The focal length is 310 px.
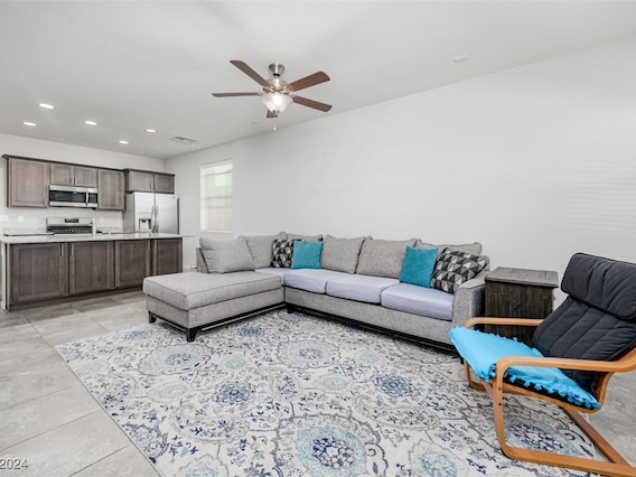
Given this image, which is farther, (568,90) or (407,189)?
(407,189)

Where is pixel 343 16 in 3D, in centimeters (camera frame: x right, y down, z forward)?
(20, -174, 242)

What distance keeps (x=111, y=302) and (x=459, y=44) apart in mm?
5339

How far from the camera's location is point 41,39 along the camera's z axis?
2778 millimetres

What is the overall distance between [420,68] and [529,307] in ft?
8.41

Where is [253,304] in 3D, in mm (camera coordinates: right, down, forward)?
(-745, 767, 3622)

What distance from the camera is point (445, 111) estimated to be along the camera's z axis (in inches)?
145

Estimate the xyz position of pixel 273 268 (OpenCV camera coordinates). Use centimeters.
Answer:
(-63, 43, 445)

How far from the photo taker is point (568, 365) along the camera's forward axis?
1.49 m

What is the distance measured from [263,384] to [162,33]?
299 cm

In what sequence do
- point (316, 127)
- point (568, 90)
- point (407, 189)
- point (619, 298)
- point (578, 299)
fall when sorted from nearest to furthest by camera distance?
point (619, 298) → point (578, 299) → point (568, 90) → point (407, 189) → point (316, 127)

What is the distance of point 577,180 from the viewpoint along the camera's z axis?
2.91 meters

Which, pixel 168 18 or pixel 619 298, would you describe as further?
pixel 168 18

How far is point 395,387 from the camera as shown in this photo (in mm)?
2205

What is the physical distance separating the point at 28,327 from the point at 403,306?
405 cm

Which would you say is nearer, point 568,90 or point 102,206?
point 568,90

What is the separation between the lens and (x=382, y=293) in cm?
315

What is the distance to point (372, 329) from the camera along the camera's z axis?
3277 mm

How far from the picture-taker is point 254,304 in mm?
3635

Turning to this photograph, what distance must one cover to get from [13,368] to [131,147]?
5.58m

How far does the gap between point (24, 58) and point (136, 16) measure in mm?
1617

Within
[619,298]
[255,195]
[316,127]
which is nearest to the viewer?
[619,298]

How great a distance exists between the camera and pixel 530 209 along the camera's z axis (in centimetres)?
316
